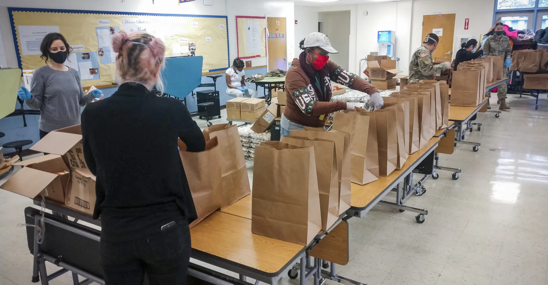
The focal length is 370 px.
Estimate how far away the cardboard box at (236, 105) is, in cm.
538.7
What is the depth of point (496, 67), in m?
5.277
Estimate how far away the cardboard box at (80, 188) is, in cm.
176.5
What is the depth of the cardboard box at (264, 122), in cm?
434.8
